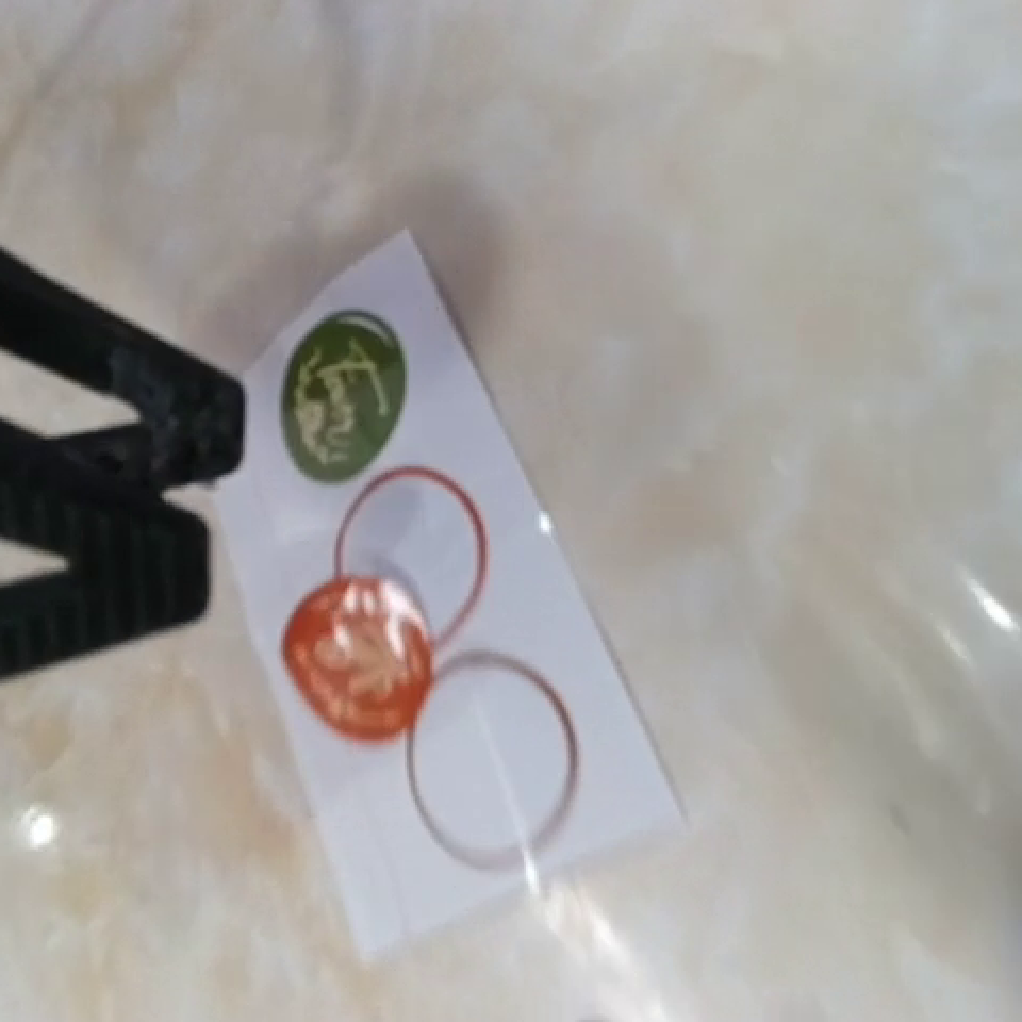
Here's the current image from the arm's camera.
The green sticker located at x=341, y=394 vs the card located at x=452, y=703: smaller in real life is the green sticker.
the on-screen vertical direction for getting the red round sticker located at x=358, y=656 to the green sticker located at x=341, y=394 is up
the on-screen vertical direction for getting the green sticker located at x=341, y=394 to the card located at x=452, y=703 is down
